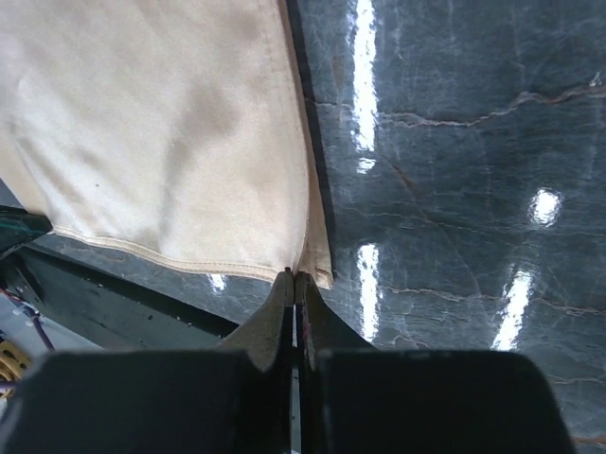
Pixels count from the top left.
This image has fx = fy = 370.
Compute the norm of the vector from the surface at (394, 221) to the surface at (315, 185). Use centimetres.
Measured in 3D, the distance from the surface at (394, 221) to the surface at (315, 185) is 3.2 centimetres.
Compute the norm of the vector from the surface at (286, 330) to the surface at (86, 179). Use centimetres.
Measured in 3D, the distance from the surface at (286, 330) to the surface at (86, 179) is 18.1 centimetres.
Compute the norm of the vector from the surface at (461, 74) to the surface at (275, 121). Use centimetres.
Measured in 3D, the distance from the surface at (461, 74) to the surface at (275, 121) is 6.1 centimetres.
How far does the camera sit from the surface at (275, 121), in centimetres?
The distance from the camera to the surface at (275, 121) is 13.0 centimetres.
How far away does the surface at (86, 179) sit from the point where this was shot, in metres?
The surface at (86, 179) sits 0.213 metres from the camera.
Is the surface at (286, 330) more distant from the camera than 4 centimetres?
Yes
